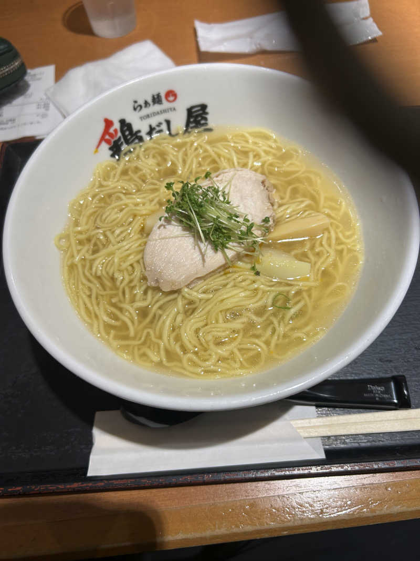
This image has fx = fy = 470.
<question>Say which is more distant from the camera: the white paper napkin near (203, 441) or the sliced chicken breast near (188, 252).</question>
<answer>The sliced chicken breast, by depth.</answer>
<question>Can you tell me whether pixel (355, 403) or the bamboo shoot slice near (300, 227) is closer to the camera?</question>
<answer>Closer: pixel (355, 403)</answer>
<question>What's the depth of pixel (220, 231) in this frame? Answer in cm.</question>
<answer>About 25.9 centimeters.</answer>
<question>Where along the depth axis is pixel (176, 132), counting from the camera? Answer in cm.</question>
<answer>Pixel (176, 132) sits about 31.6 centimeters away.</answer>
